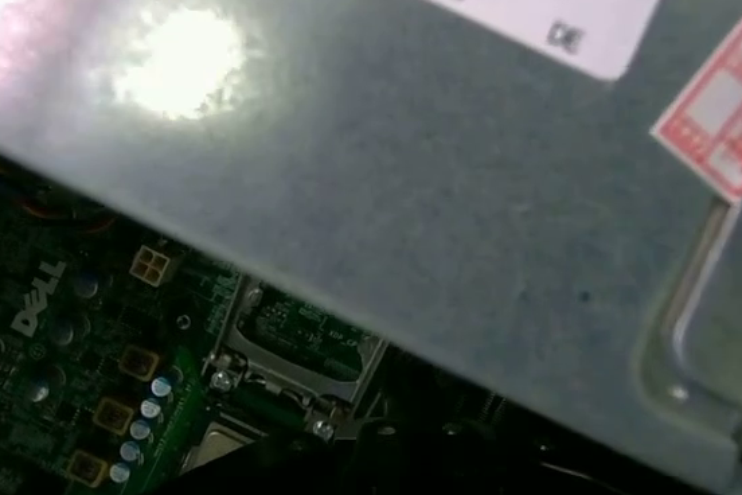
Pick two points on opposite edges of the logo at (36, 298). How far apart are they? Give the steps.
True span ≈ 2.5 cm
Opposite edges: (20, 333), (52, 265)
Span in pixels = √((52 − 20)² + (333 − 265)²) = 75 px
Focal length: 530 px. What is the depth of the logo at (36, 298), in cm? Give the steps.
Distance from the camera = focal length × true span / span in pixels = 530 × 2.5 / 75 = 17.7 cm
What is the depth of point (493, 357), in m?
0.03
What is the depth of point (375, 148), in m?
0.03
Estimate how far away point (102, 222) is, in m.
0.17
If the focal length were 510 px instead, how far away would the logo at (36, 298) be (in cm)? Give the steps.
Distance from the camera = focal length × true span / span in pixels = 510 × 2.5 / 75 = 17.0 cm
